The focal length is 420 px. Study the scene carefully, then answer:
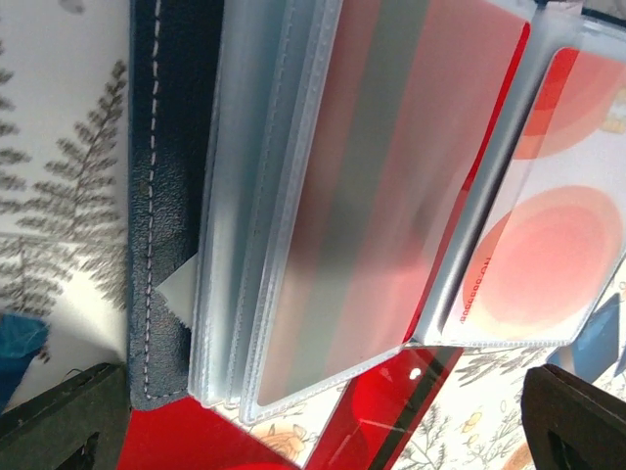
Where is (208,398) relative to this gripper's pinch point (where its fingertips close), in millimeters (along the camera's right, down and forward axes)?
(-26, 3, 0)

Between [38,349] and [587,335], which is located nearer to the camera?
[38,349]

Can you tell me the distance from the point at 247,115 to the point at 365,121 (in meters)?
0.02

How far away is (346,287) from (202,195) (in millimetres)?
37

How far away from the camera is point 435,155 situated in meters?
0.09

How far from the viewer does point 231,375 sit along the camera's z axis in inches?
3.67

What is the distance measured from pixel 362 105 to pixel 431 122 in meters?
0.02

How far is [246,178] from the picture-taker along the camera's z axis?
0.248 feet

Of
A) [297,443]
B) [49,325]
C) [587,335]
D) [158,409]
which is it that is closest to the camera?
[49,325]

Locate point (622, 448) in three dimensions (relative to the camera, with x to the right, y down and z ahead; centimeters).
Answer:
(4.7, 3.2, 6.3)

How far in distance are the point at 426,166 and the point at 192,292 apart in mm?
56

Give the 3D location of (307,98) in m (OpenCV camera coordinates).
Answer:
(-0.001, -0.022, 0.068)

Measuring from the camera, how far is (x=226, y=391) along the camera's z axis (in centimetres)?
9.6

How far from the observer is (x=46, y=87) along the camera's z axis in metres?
0.07

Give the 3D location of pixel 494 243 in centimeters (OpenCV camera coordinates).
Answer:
(4.8, 0.2, 11.1)

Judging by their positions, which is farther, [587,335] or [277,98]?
[587,335]

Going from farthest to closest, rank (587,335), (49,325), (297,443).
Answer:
(587,335) > (297,443) > (49,325)

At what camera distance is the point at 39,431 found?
0.222 feet

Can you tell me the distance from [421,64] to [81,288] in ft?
0.25

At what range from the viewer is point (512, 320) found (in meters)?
0.13

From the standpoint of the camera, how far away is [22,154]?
0.07 meters

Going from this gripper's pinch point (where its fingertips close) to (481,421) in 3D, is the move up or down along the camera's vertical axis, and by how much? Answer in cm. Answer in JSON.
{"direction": "down", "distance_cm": 6.1}

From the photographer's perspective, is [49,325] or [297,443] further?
[297,443]

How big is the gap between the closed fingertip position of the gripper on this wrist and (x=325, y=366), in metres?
0.01

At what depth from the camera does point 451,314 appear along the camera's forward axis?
0.394 feet

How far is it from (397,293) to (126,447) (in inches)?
3.15

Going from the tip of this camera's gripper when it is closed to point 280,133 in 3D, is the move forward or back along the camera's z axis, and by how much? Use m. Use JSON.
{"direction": "back", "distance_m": 0.023}
